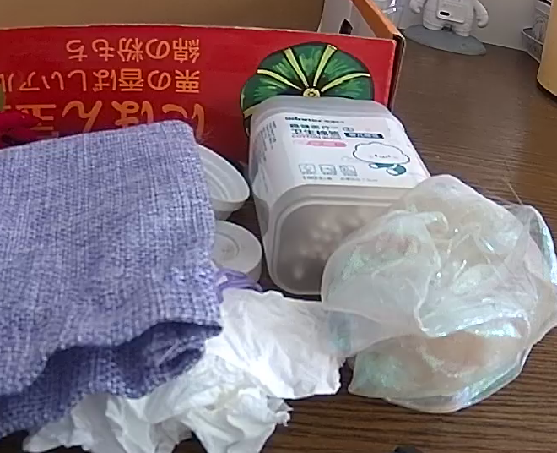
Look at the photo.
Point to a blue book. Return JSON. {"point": null}
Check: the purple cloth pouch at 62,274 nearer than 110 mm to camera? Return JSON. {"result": false}
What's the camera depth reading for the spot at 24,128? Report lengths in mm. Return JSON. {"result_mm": 241}
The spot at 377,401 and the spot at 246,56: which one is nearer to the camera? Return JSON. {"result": "spot at 377,401"}
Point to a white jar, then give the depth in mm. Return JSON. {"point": [332, 189], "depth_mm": 204}
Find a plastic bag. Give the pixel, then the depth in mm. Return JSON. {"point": [450, 291], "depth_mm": 150}
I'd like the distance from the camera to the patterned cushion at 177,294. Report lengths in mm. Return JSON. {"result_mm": null}
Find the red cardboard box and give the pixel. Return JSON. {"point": [95, 71]}
